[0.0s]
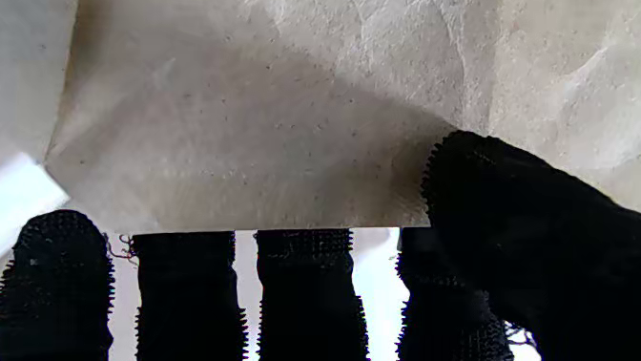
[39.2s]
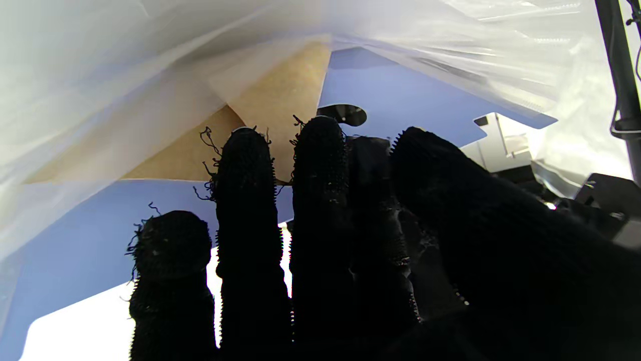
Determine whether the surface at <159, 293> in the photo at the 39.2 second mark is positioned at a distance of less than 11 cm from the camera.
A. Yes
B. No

A

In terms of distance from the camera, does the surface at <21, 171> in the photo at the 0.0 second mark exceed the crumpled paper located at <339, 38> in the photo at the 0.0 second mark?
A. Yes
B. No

A

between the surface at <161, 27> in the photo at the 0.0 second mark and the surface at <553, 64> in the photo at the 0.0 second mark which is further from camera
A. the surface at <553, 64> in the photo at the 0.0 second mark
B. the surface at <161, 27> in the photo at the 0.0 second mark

A

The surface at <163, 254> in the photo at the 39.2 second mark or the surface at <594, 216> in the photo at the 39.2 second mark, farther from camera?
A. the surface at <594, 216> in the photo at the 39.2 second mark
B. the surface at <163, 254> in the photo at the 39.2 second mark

A

